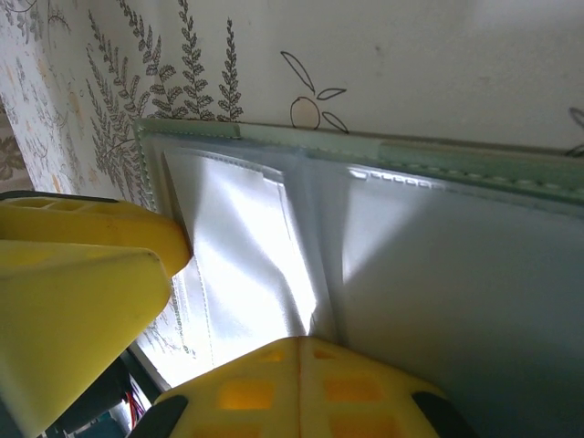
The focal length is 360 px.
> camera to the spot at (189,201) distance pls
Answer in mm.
116 mm.
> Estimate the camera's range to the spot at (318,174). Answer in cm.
7.1 cm.
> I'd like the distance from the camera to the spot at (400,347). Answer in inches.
2.8 in.
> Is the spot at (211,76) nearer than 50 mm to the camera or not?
No.
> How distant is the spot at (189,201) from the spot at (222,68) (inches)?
1.7 in.
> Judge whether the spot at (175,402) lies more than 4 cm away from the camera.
Yes.
